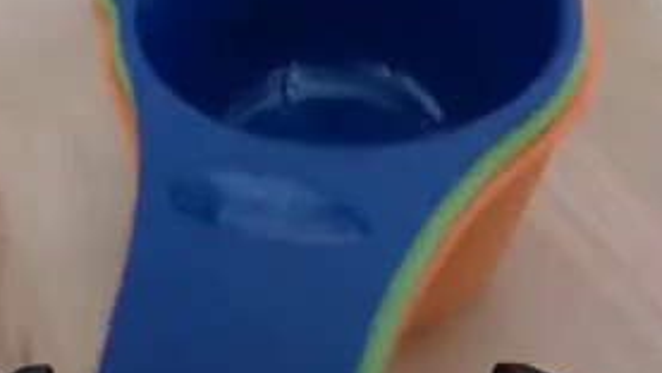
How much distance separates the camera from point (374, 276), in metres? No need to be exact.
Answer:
0.10
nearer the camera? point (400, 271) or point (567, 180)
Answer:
point (400, 271)
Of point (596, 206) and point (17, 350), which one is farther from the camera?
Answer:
point (596, 206)
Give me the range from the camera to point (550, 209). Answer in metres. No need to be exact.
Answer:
0.18
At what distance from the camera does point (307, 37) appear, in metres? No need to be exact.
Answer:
0.17
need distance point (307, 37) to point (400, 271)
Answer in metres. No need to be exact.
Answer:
0.08
